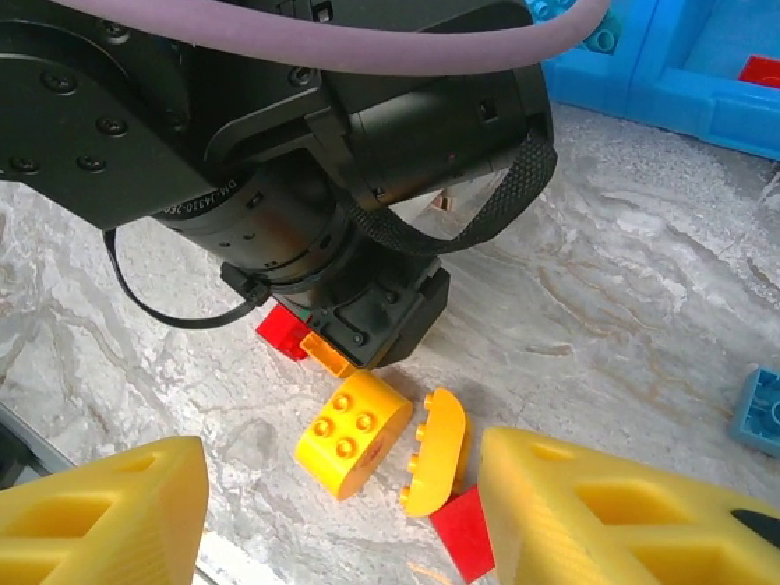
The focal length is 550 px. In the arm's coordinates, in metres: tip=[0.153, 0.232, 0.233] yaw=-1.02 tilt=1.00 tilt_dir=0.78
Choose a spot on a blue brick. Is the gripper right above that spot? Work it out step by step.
Blue brick: at (756, 418)
Where the gripper would land: (488, 520)
Offset right in the image ≈ 0.124 m
Offset up in the image ≈ 0.035 m
Image right, in the arm's axes = (cos(yaw), sin(yaw)) = (cos(-1.02), sin(-1.02)) = (0.523, -0.852)
Image up, in the arm's axes = (-sin(yaw), cos(yaw)) = (0.852, 0.523)
Move = offset right × image right + offset up × image up = 0.124 × (0.523, -0.852) + 0.035 × (0.852, 0.523) = (0.095, -0.087) m
Target = tip + move = (0.153, 0.232) + (0.095, -0.087) = (0.248, 0.145) m
Distance to move = √(0.095² + (-0.087)²) = 0.129 m
Lined up (within 0.02 m)? 0.129 ≥ 0.02, so no
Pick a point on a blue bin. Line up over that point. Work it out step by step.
Blue bin: at (716, 18)
Where the gripper would land: (488, 520)
Offset right in the image ≈ 0.188 m
Offset up in the image ≈ 0.283 m
Image right, in the arm's axes = (cos(yaw), sin(yaw)) = (cos(-1.02), sin(-1.02)) = (0.523, -0.852)
Image up, in the arm's axes = (-sin(yaw), cos(yaw)) = (0.852, 0.523)
Move = offset right × image right + offset up × image up = 0.188 × (0.523, -0.852) + 0.283 × (0.852, 0.523) = (0.339, -0.012) m
Target = tip + move = (0.153, 0.232) + (0.339, -0.012) = (0.492, 0.220) m
Distance to move = √(0.339² + (-0.012)²) = 0.339 m
Lined up before the move (within 0.02 m)? 0.339 ≥ 0.02, so no
